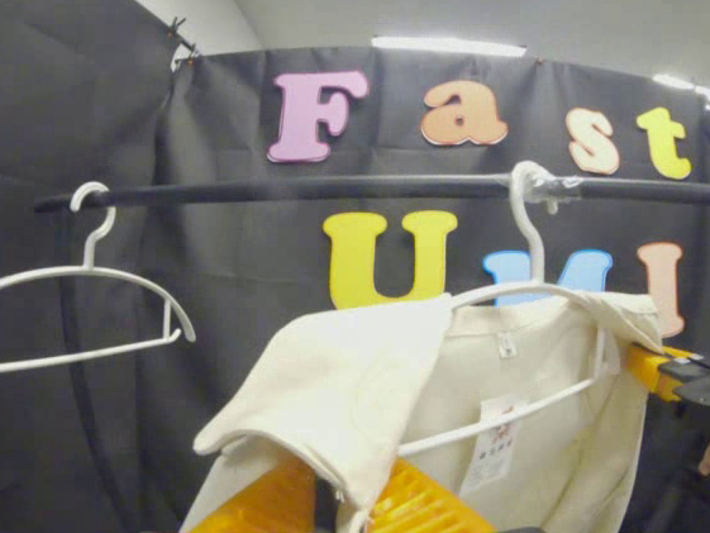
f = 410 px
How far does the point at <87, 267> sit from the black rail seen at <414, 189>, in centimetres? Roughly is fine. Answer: Roughly 32 centimetres
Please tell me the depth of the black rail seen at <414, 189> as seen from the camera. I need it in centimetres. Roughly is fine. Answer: Roughly 31 centimetres
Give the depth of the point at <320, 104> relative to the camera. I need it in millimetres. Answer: Roughly 1146 millimetres
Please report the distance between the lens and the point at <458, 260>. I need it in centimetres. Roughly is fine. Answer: Roughly 101 centimetres
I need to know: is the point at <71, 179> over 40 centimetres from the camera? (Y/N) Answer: Y
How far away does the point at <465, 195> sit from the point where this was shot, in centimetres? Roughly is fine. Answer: Roughly 30 centimetres
